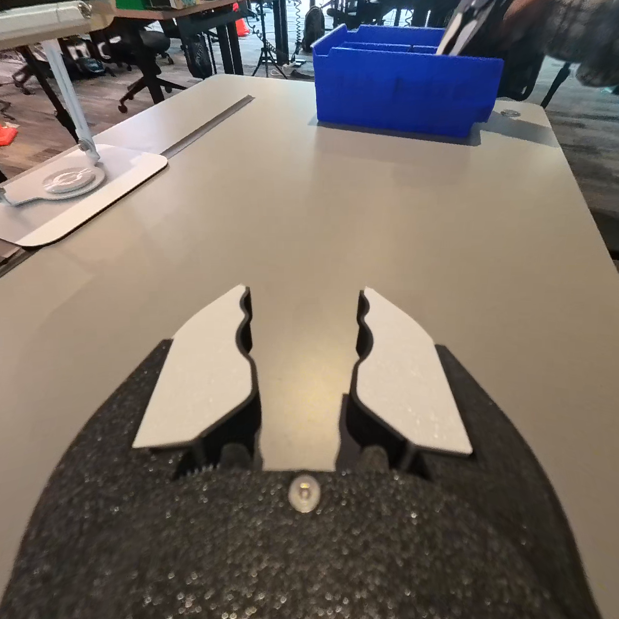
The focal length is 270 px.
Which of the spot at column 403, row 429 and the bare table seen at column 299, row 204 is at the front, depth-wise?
the spot at column 403, row 429
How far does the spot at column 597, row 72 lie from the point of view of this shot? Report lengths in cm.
38 cm
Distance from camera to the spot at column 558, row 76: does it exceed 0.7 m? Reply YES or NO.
YES
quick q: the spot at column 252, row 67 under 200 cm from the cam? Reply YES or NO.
NO
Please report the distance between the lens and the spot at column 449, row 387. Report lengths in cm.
8 cm
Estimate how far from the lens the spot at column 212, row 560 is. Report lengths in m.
0.04 m
